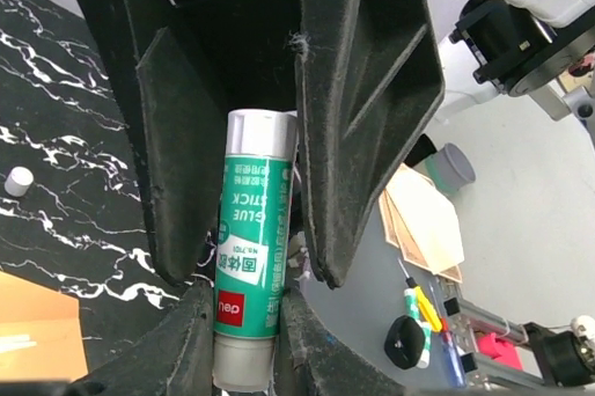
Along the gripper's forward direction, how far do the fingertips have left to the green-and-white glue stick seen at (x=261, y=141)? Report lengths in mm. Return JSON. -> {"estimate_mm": 18}
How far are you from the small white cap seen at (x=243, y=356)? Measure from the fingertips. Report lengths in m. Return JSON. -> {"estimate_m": 0.023}
